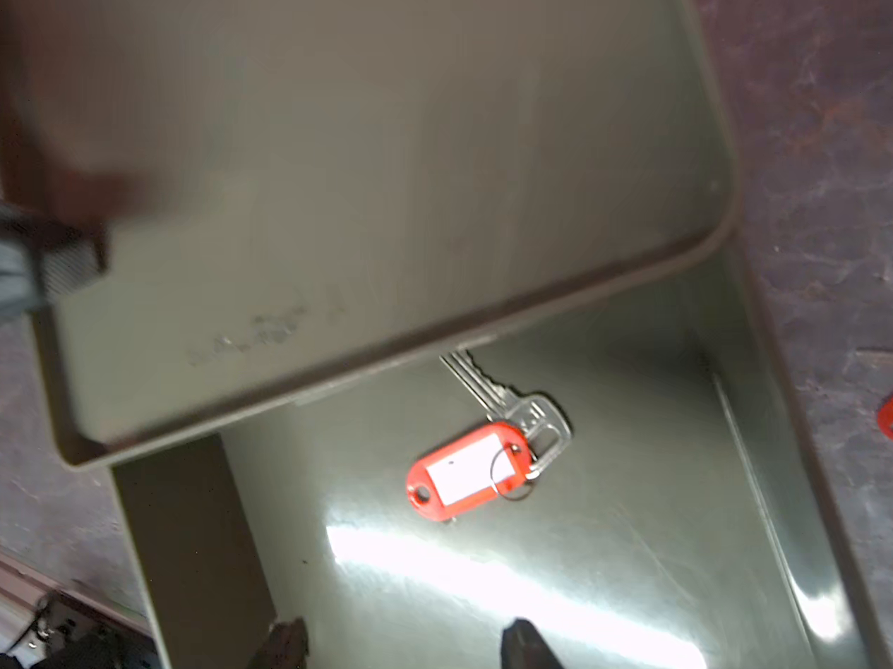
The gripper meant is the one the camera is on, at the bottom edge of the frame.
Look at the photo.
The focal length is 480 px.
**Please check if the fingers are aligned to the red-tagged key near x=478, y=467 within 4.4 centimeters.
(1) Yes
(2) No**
(1)

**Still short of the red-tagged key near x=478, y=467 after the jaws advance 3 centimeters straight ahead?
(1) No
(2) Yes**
(2)

